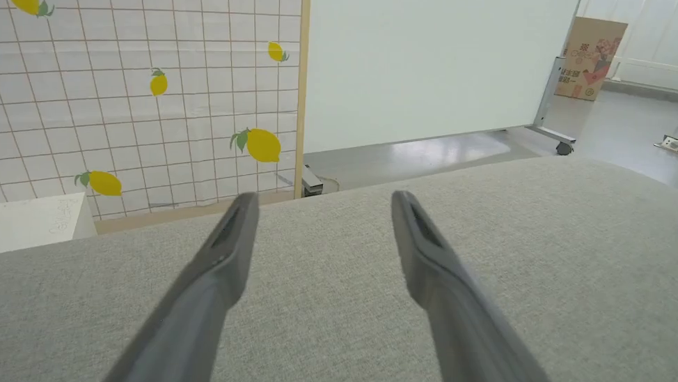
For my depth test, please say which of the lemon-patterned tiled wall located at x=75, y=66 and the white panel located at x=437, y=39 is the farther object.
white panel
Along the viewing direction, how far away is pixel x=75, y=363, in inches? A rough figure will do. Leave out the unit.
6
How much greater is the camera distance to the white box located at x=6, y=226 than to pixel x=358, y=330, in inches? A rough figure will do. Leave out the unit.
14
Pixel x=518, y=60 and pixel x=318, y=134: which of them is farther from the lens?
pixel x=518, y=60
